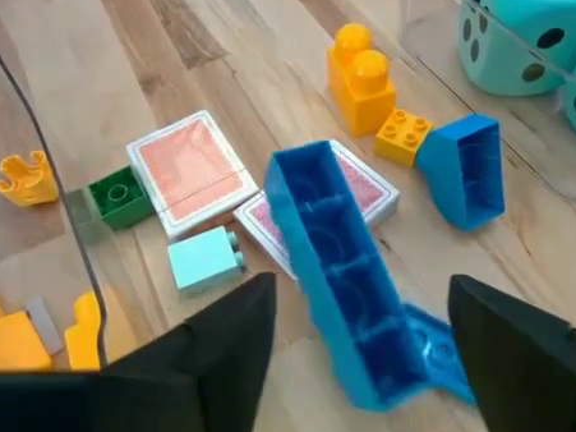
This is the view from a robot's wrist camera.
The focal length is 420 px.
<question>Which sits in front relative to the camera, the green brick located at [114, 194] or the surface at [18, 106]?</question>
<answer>the green brick located at [114, 194]</answer>
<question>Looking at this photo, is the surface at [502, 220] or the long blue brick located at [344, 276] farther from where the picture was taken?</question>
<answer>the surface at [502, 220]</answer>
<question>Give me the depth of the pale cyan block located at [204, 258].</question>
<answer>10.5 in</answer>
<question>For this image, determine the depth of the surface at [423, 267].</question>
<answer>10.3 in</answer>
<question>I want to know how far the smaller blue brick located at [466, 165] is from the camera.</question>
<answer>10.2 in</answer>
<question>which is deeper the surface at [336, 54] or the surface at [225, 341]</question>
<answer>the surface at [336, 54]</answer>
